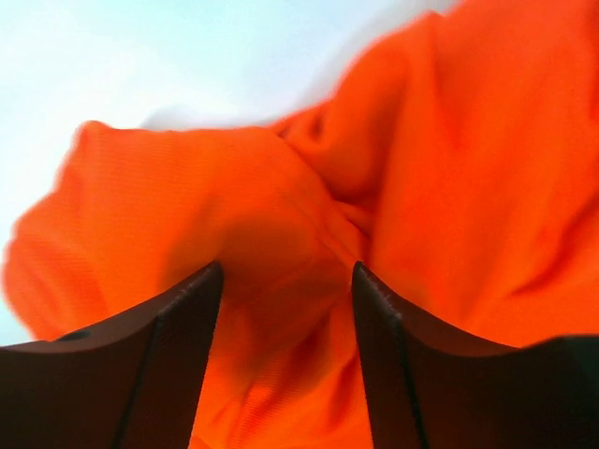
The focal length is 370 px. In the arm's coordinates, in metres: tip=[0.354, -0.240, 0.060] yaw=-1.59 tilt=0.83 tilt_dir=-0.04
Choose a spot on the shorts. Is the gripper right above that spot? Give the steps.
Shorts: at (281, 187)
Spot straight below the gripper: (283, 266)
Gap right in the picture ≈ -0.002 m
Gap up in the picture ≈ 0.034 m
Picture right, in the arm's axes = (cos(yaw), sin(yaw)) = (cos(-1.59), sin(-1.59)) = (-0.019, -1.000)
Picture up, in the arm's axes = (-sin(yaw), cos(yaw)) = (1.000, -0.019)
Move = gap right · picture right + gap up · picture up = -0.002 · (-0.019, -1.000) + 0.034 · (1.000, -0.019) = (0.034, 0.001) m
Goal = tip + move = (0.354, -0.240) + (0.034, 0.001) = (0.388, -0.239) m
Length of the move = √(0.034² + 0.001²) = 0.034 m
Lined up (within 0.02 m)? 0.034 ≥ 0.02, so no
